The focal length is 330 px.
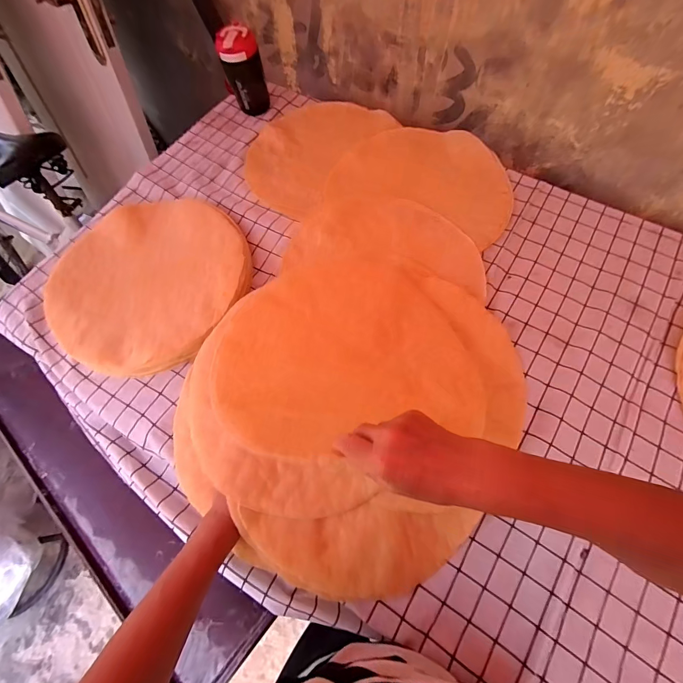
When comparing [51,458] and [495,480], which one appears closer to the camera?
[495,480]

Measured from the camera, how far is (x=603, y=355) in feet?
1.71

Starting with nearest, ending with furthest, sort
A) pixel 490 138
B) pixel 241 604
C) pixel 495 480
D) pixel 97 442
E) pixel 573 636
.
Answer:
pixel 495 480 → pixel 573 636 → pixel 241 604 → pixel 97 442 → pixel 490 138

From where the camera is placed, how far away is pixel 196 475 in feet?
1.54

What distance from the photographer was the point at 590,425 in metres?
0.49

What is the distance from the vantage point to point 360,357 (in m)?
0.47

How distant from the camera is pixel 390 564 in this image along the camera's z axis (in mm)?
417

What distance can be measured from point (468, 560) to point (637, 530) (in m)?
0.26

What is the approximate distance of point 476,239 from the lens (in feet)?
2.02

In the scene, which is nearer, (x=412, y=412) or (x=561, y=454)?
(x=412, y=412)

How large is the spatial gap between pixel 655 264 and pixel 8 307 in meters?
1.18

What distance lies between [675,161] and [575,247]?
0.25 m

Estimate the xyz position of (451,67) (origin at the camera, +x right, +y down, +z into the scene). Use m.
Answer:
(0.234, -0.581, 0.706)

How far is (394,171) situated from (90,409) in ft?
2.36

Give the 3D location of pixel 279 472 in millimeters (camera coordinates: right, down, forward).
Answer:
(-82, 174, 443)

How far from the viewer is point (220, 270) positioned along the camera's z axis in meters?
0.61

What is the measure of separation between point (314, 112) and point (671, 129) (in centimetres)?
69.1

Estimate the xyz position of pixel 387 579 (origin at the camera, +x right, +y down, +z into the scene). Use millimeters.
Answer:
(58, 295, 413)

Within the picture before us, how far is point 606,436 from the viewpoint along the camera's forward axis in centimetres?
48.0

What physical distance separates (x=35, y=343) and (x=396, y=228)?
70.1 centimetres

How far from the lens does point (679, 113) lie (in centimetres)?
55.9

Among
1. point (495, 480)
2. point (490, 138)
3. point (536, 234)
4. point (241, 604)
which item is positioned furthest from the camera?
point (490, 138)

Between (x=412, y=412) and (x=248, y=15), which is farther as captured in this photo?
(x=248, y=15)
